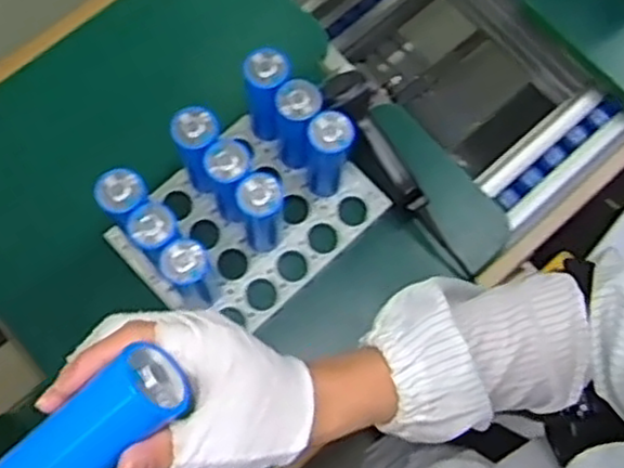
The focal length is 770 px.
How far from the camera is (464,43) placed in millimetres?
1445

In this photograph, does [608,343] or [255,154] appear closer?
[608,343]

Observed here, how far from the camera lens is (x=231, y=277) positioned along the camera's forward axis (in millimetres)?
775

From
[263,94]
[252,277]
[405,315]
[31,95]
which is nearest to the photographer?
[405,315]

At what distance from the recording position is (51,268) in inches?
32.36

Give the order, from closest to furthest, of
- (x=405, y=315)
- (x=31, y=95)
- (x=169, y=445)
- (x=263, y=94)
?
(x=169, y=445), (x=405, y=315), (x=263, y=94), (x=31, y=95)

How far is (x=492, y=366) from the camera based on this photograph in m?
0.46

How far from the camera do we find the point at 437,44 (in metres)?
1.43

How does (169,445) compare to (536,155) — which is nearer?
(169,445)

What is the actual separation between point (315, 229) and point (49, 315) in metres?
0.28

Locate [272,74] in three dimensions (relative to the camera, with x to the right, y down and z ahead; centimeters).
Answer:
(-3.6, -14.4, 69.1)

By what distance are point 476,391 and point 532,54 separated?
0.70 meters

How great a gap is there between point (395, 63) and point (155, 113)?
27.15 inches

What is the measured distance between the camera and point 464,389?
44.4cm

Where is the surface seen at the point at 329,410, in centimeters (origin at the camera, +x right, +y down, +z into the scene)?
(1.0, 9.8, 42.6)

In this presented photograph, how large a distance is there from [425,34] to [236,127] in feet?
2.46

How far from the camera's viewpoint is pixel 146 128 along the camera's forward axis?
90.8 cm

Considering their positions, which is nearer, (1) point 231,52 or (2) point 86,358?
(2) point 86,358

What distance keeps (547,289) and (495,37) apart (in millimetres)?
668

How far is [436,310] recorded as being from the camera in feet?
1.47

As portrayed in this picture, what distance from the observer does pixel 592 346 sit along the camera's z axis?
1.533 ft

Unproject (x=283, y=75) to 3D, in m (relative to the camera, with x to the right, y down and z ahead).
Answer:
(-0.026, -0.143, 0.689)

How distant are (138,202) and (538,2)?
0.54 metres
